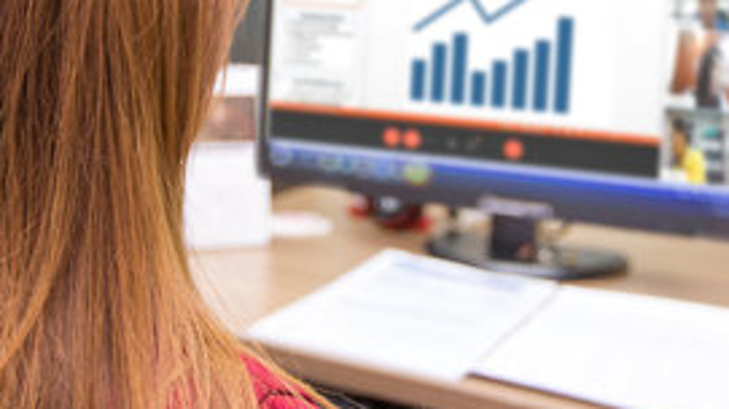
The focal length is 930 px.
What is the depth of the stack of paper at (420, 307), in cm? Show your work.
Edges: (248, 333), (555, 285)
True size ≈ 31.1 cm
Size in pixels = √((555 - 248)² + (333 - 285)²) = 311 px
Distance = focal length · true size / size in pixels = 930 · 31.1 / 311 = 93.0 cm
